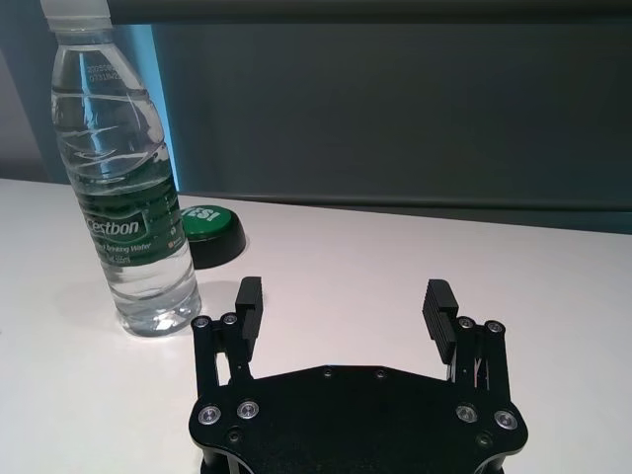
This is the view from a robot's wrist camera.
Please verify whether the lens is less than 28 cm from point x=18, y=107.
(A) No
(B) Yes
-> (A)
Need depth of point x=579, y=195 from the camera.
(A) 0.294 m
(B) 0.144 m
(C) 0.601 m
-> (C)
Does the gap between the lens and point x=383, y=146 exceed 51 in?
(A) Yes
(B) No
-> (B)
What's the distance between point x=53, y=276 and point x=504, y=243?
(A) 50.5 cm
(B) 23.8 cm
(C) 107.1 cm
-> (A)
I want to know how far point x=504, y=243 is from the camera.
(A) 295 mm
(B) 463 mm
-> (B)
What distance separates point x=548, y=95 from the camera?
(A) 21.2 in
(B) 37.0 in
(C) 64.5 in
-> (A)
